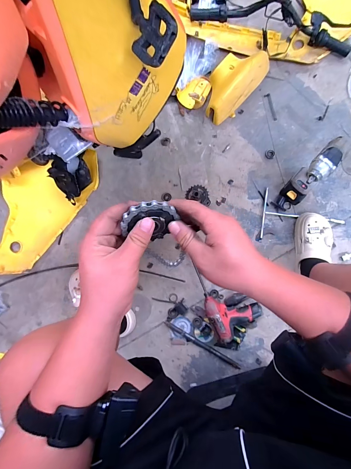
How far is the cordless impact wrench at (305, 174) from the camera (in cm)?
75.4
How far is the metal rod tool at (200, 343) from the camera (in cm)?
80.8
